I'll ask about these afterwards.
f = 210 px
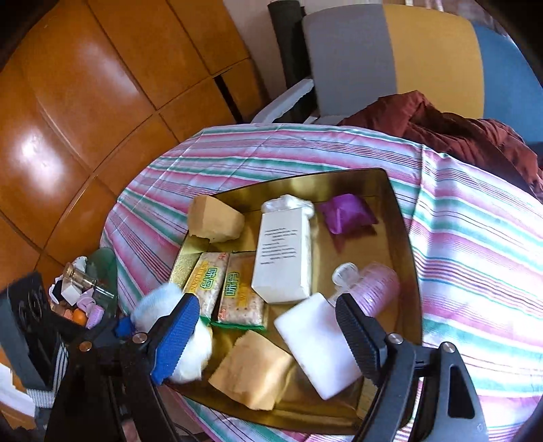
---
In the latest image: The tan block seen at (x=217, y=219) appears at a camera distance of 28 cm.
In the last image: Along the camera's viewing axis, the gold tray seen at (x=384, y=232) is 23 cm out.
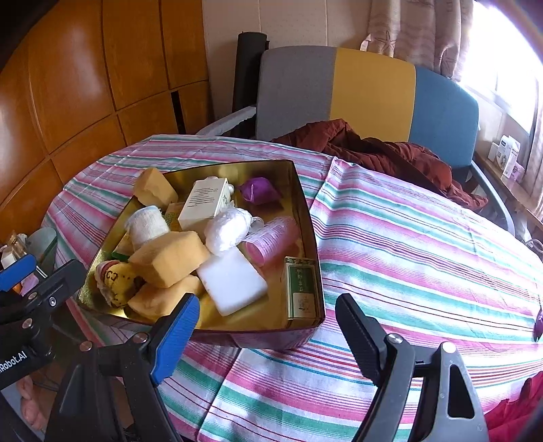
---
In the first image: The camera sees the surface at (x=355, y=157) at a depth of 32 cm.
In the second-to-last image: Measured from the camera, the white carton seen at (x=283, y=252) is 21 cm away.
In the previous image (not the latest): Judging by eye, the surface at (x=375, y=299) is 17 cm from the camera.
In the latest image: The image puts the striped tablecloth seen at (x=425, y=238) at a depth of 28 cm.
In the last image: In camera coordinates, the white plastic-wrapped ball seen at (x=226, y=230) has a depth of 22 cm.
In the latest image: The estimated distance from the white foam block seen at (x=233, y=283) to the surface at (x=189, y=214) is 10 cm.
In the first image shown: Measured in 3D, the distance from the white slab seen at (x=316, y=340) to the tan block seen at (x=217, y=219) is 20 cm.
